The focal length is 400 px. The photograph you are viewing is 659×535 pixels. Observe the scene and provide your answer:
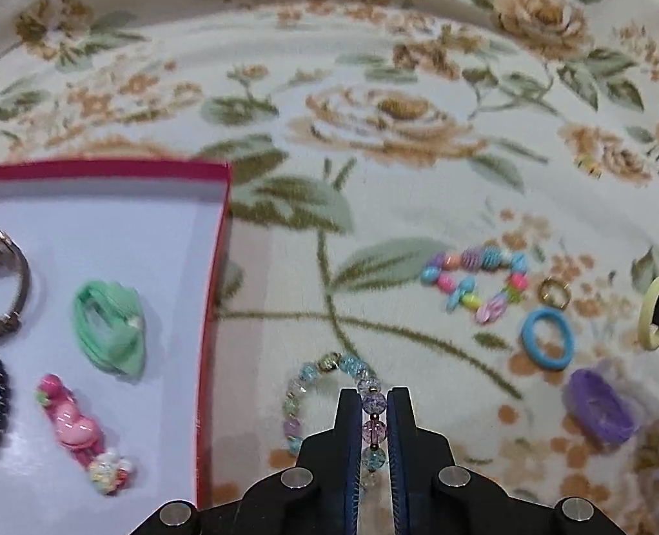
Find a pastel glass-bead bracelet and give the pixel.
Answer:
[302, 405]

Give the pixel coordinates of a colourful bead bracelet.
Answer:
(472, 278)

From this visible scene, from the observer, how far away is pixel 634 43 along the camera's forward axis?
450 millimetres

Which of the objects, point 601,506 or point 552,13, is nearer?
point 601,506

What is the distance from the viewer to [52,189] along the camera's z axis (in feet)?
0.700

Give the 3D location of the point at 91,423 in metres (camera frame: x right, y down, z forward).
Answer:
(-0.104, 0.063, 0.139)

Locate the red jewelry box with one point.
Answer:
(207,270)

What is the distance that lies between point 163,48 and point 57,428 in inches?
14.57

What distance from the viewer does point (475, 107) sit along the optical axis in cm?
35.8

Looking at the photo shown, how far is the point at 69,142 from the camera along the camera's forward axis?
0.268m

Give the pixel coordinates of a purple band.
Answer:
[599,405]

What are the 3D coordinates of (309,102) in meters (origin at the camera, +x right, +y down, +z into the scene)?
(-0.019, -0.138, 0.313)

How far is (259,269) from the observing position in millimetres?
215

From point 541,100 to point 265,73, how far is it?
331 millimetres

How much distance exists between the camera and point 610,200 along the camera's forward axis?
1.006 ft

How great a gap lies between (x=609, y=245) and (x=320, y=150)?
242 millimetres

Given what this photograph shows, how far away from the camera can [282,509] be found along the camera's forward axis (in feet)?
0.205

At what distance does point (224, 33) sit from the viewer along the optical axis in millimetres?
370

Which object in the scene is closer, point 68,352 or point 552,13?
point 68,352

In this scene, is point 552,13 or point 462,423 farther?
point 552,13

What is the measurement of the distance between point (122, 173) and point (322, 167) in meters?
0.133

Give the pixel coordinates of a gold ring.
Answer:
(554, 292)
